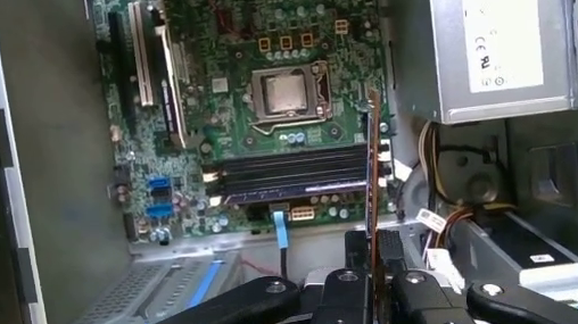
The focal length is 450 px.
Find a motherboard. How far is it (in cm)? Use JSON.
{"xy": [240, 77], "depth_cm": 39.2}
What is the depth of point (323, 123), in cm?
39.8
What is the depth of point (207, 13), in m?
0.387
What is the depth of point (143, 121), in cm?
39.2
